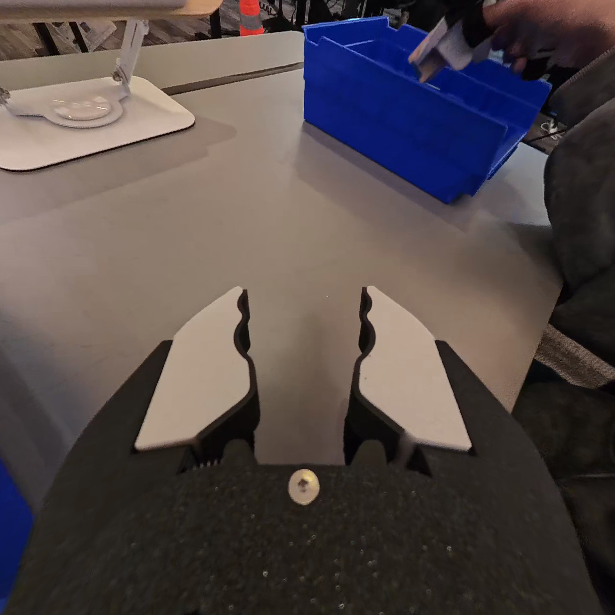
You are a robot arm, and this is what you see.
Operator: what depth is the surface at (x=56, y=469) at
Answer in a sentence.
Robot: It's roughly 5.9 inches from the lens.
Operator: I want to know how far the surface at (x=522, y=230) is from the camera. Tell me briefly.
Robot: About 13.5 inches.
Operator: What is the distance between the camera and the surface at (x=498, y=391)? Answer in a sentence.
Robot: The surface at (x=498, y=391) sits about 8.6 inches away.
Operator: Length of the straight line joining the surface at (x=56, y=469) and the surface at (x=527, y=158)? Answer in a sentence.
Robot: It's about 28.4 inches.
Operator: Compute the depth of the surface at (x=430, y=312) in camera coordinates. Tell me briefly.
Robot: Close to 9.9 inches.
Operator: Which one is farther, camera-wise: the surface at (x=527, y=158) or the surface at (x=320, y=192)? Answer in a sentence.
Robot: It's the surface at (x=527, y=158).
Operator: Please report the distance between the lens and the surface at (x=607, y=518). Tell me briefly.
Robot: Estimated at 7.6 inches.
